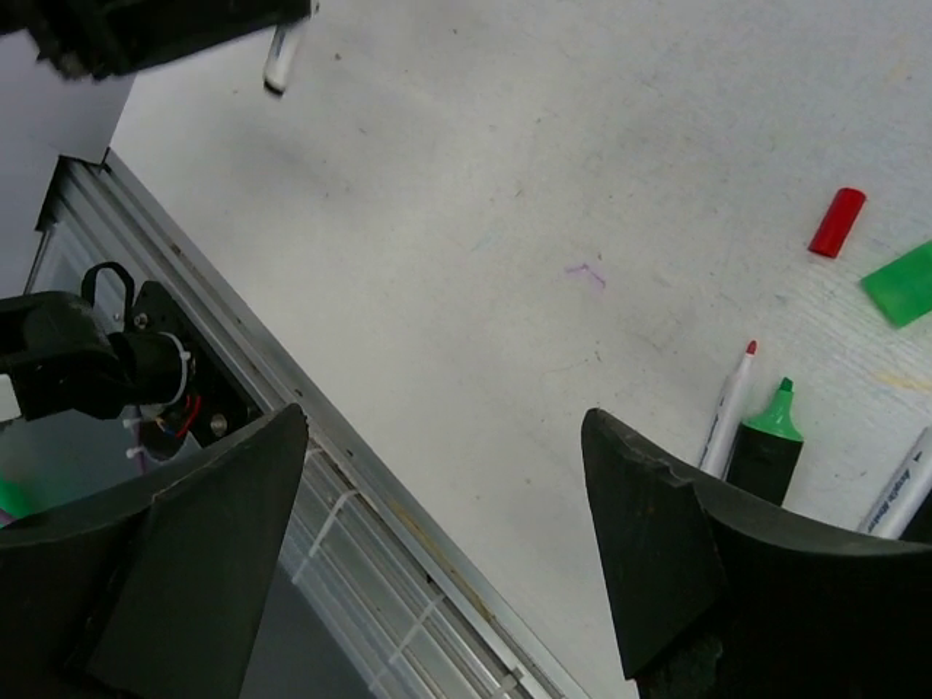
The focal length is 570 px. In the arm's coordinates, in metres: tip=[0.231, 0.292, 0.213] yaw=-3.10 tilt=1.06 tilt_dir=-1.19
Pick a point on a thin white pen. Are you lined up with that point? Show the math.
Thin white pen: at (720, 433)
Spot straight below the gripper: (634, 411)
Offset right in the image ≈ 0.045 m
Offset up in the image ≈ -0.010 m
Image right, in the arm's axes = (cos(yaw), sin(yaw)) = (cos(-3.10), sin(-3.10)) = (-0.999, -0.042)
Image up, in the arm's axes = (-sin(yaw), cos(yaw)) = (0.042, -0.999)
Move = offset right · image right + offset up · image up = 0.045 · (-0.999, -0.042) + (-0.010) · (0.042, -0.999) = (-0.045, 0.008) m
Goal = tip + move = (0.231, 0.292) + (-0.045, 0.008) = (0.186, 0.300) m
Distance to move = √((-0.045)² + 0.008²) = 0.046 m
Lined up (within 0.02 m)? 0.046 ≥ 0.02, so no
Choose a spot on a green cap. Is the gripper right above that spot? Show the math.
Green cap: at (897, 287)
Spot straight below the gripper: (634, 411)
Offset right in the image ≈ 0.119 m
Offset up in the image ≈ 0.056 m
Image right, in the arm's axes = (cos(yaw), sin(yaw)) = (cos(-3.10), sin(-3.10)) = (-0.999, -0.042)
Image up, in the arm's axes = (-sin(yaw), cos(yaw)) = (0.042, -0.999)
Move = offset right · image right + offset up · image up = 0.119 · (-0.999, -0.042) + 0.056 · (0.042, -0.999) = (-0.117, -0.061) m
Goal = tip + move = (0.231, 0.292) + (-0.117, -0.061) = (0.114, 0.231) m
Distance to move = √((-0.117)² + (-0.061)²) = 0.132 m
Lined up (within 0.02 m)? 0.132 ≥ 0.02, so no
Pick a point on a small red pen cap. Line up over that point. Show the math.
Small red pen cap: at (839, 219)
Spot straight below the gripper: (634, 411)
Offset right in the image ≈ 0.100 m
Offset up in the image ≈ 0.090 m
Image right, in the arm's axes = (cos(yaw), sin(yaw)) = (cos(-3.10), sin(-3.10)) = (-0.999, -0.042)
Image up, in the arm's axes = (-sin(yaw), cos(yaw)) = (0.042, -0.999)
Move = offset right · image right + offset up · image up = 0.100 · (-0.999, -0.042) + 0.090 · (0.042, -0.999) = (-0.096, -0.094) m
Goal = tip + move = (0.231, 0.292) + (-0.096, -0.094) = (0.135, 0.198) m
Distance to move = √((-0.096)² + (-0.094)²) = 0.134 m
Lined up to begin with (within 0.02 m)? 0.134 ≥ 0.02, so no
